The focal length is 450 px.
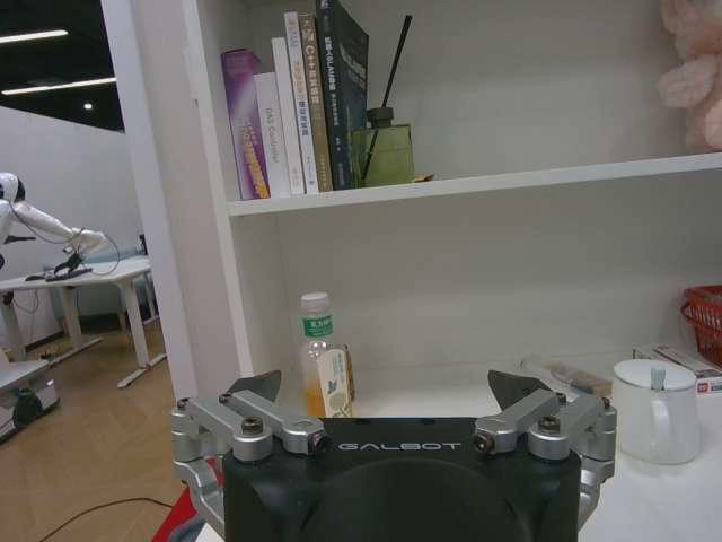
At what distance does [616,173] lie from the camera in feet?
1.79

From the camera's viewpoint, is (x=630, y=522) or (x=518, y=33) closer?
(x=630, y=522)

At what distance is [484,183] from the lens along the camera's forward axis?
0.56m

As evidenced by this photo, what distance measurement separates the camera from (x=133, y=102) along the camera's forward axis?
2.646 feet

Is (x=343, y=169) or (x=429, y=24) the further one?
(x=429, y=24)

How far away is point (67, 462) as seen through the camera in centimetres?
211.2

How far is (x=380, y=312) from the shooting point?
850 mm

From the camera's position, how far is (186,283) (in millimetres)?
874

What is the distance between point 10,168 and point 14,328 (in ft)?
4.85

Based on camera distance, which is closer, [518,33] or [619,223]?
[518,33]

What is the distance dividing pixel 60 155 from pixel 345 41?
4819mm

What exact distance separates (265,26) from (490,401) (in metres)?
0.73

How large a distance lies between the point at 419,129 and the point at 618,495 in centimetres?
60.8

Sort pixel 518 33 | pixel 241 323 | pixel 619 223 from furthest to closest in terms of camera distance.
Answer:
pixel 619 223
pixel 518 33
pixel 241 323

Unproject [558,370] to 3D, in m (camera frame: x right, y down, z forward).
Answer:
(0.332, 0.157, 0.749)

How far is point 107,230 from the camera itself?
4.78m

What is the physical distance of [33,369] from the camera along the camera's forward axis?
2.63 meters

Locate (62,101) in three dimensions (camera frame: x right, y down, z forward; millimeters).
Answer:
(-3285, -1938, 4820)

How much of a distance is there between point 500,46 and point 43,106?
5658mm

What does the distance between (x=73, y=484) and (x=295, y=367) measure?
5.632ft

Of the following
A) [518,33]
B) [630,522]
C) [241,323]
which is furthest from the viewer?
[518,33]

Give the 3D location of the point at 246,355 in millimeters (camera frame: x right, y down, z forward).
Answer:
(-163, 108, 624)

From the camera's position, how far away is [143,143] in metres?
0.82
